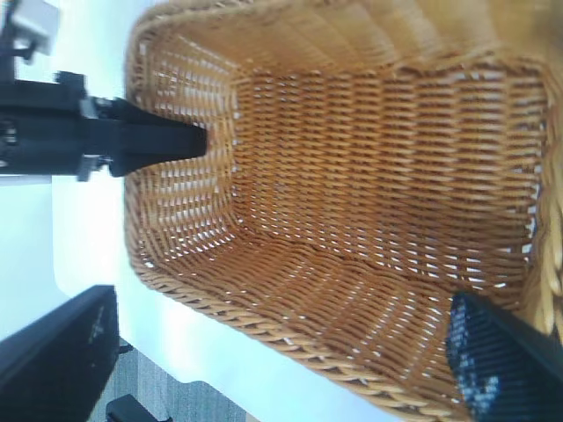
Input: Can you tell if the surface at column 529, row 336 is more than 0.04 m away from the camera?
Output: yes
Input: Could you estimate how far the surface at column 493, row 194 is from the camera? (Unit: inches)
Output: approximately 9.3 in
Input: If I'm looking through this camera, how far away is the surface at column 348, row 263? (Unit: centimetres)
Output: approximately 29.3 cm
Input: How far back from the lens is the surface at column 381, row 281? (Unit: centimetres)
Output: approximately 27.3 cm
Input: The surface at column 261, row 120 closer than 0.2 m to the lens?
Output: no
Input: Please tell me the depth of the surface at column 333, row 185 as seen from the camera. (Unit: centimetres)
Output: approximately 29.8 cm
